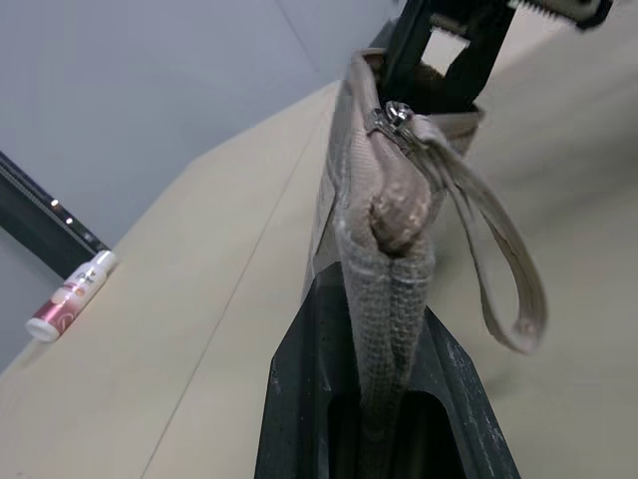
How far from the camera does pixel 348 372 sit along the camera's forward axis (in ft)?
0.203

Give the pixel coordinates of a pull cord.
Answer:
[498, 269]

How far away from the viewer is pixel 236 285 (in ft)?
1.056

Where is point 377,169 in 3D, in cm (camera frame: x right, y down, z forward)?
(1.0, -1.3, 7.0)

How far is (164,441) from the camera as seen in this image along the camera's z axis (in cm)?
22.7

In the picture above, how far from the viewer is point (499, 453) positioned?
0.055 meters

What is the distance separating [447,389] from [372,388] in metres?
0.012

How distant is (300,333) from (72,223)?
92.3cm

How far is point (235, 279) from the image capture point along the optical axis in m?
0.331

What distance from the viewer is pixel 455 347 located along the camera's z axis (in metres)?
0.070

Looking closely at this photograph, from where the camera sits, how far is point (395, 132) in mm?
84

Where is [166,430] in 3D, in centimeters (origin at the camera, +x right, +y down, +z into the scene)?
(-9.1, 11.4, 23.3)

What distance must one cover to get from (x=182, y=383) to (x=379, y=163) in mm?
241

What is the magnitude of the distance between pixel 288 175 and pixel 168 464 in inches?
12.55

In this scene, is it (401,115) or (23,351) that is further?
(23,351)

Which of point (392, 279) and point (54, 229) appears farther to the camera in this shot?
point (54, 229)

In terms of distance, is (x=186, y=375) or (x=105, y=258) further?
(x=105, y=258)

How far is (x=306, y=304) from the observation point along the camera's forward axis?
7.6 centimetres
